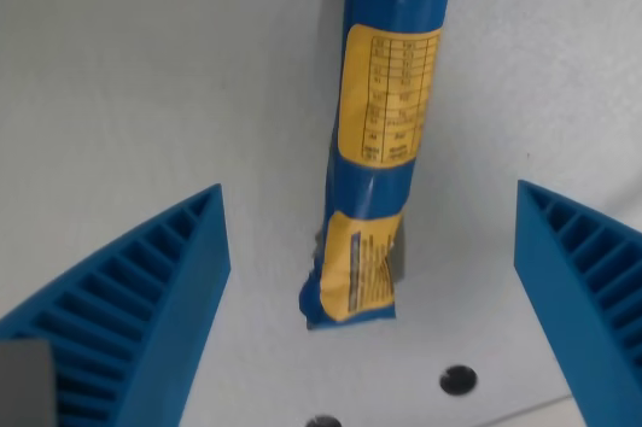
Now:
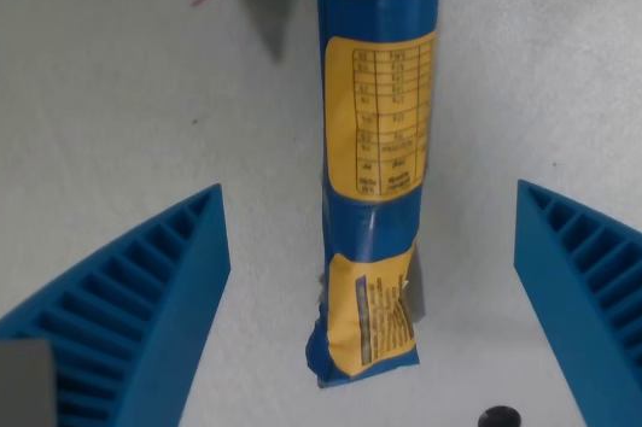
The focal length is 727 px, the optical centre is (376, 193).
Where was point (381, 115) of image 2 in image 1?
[390, 93]
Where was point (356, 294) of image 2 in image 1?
[350, 248]
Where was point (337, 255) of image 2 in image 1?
[337, 212]
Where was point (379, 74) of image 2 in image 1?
[392, 59]
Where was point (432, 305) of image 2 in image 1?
[410, 269]
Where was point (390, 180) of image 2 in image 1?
[391, 150]
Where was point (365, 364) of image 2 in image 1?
[350, 311]
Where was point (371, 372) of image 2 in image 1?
[354, 319]
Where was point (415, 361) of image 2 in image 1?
[392, 315]
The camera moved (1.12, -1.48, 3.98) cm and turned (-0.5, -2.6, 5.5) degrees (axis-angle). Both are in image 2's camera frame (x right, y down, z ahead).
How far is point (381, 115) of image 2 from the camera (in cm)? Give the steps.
Same point in image 1: (390, 93)
Lens distortion: small
Without the rotation = (390, 93) rotated by (0.5, 2.6, -5.5) degrees = (413, 84)
Shift in x = 413 − 381 = 32 px
Pixels from centre = 413 − 376 = 37 px
Depth = (focal length × move right − pixels from centre × move ahead) / shift = (727 × 1.12 − 37 × 3.98) / 32 = (814.24 − 147.26) / 32 = 666.98 / 32 = 20.8 cm
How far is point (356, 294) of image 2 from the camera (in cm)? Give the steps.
Same point in image 1: (350, 248)
Lens distortion: small
Without the rotation = (350, 248) rotated by (0.5, 2.6, -5.5) degrees = (388, 242)
Shift in y = 242 − 294 = -52 px
Pixels from centre = 242 − 193 = 49 px
Depth = (focal length × move down − pixels from centre × move ahead) / shift = (727 × (-1.48) − 49 × 3.98) / (-52) = (-1075.96 − 195.02) / (-52) = -1270.98 / (-52) = 24.4 cm
